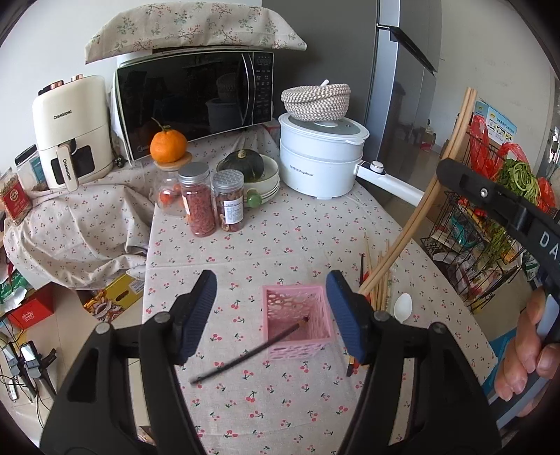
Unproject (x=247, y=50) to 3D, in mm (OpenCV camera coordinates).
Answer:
(-62, -463, 452)

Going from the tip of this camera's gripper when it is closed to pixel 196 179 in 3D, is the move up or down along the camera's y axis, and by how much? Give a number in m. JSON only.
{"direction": "up", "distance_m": 0.103}

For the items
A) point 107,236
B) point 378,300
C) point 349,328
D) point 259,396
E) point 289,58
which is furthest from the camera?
point 289,58

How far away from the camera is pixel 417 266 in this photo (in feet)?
1.241

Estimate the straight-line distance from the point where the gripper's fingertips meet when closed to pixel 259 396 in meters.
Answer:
0.214

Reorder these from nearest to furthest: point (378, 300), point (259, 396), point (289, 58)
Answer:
1. point (259, 396)
2. point (378, 300)
3. point (289, 58)

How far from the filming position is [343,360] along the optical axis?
0.826 feet

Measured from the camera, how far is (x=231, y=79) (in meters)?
0.480

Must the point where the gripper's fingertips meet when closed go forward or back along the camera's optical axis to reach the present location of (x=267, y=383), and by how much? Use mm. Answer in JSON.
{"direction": "forward", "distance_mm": 98}

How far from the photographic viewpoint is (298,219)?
48.2 centimetres

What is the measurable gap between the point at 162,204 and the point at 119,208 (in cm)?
13.4

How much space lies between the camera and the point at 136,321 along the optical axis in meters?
0.546

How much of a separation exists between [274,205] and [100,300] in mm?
590

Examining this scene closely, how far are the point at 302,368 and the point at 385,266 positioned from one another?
0.194m

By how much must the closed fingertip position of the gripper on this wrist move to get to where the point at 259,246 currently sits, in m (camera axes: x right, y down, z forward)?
(-0.022, 0.017, 0.289)

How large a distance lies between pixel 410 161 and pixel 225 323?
1.191 meters

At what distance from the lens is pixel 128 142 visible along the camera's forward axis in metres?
0.400

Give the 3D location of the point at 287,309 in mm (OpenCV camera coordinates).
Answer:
(24, 124, 280)

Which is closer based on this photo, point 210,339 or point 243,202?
point 210,339

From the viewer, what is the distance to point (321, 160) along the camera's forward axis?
1.509 feet

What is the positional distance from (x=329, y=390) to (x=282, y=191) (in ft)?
1.520

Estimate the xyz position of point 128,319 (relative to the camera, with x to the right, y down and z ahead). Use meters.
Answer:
(-0.471, 0.328, 0.545)

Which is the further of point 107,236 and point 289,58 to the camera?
point 289,58

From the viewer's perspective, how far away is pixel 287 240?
1.423 ft

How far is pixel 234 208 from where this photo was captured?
0.404 meters

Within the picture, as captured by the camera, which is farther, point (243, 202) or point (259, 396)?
point (243, 202)

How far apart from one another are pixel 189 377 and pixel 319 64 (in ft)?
2.881
